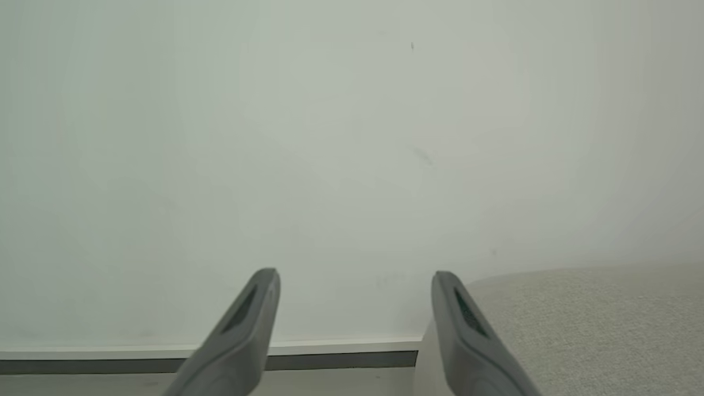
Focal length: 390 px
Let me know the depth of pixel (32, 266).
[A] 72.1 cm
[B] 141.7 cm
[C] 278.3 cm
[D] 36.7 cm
[A]
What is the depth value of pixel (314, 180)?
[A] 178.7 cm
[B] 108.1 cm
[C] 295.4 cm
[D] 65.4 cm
[D]
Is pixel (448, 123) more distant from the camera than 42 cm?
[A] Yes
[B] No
[A]
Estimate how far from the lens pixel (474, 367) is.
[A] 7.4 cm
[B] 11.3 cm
[A]
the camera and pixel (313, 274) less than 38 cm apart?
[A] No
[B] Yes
[A]
